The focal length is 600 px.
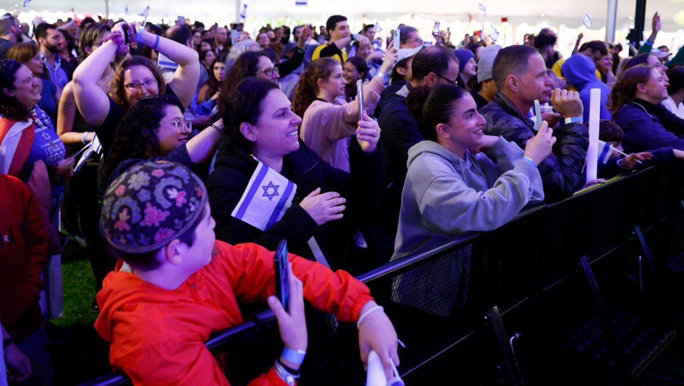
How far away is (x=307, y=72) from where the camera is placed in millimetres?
4353

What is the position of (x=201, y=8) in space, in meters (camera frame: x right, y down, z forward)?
(-6.24, -8.23, 26.62)

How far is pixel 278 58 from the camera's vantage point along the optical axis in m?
10.2

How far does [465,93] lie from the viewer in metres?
2.72

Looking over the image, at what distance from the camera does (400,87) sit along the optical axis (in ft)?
14.9

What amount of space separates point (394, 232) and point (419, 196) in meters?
1.39

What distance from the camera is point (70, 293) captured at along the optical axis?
14.9 feet

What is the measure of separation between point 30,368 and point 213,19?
26124 mm

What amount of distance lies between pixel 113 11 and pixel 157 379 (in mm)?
25367

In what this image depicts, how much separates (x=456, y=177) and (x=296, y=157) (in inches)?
27.3

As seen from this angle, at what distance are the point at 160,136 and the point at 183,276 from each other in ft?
3.93

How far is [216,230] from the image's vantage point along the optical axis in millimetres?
2319

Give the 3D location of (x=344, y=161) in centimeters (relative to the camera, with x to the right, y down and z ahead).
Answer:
(2, -22, 412)

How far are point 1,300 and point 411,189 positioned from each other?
173 cm

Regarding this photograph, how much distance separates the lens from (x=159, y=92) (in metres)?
3.42

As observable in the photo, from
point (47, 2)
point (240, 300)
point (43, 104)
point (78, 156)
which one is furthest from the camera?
point (47, 2)

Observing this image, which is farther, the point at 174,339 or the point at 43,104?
the point at 43,104

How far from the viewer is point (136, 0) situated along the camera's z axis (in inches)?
963

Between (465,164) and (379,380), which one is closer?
(379,380)

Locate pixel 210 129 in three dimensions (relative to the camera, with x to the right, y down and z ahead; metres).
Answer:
(-0.61, -0.29, 2.77)

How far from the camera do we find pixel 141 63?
3341 millimetres

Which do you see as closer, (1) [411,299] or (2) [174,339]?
(2) [174,339]

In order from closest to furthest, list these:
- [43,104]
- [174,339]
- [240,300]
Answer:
[174,339], [240,300], [43,104]
